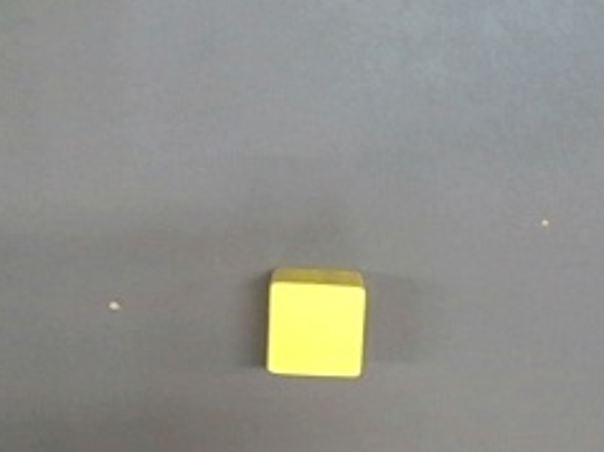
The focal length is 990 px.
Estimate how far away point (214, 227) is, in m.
0.55
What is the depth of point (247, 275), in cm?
55.3
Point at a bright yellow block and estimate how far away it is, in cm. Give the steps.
Location: (315, 305)
Opposite edges: (271, 320), (365, 324)
Size in pixels = √((365 - 271)² + (324 - 320)²) = 94 px
Actual size ≈ 4.9 cm
Distance = focal length × actual size / size in pixels = 990 × 4.9 / 94 = 51.6 cm
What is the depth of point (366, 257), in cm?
55.2
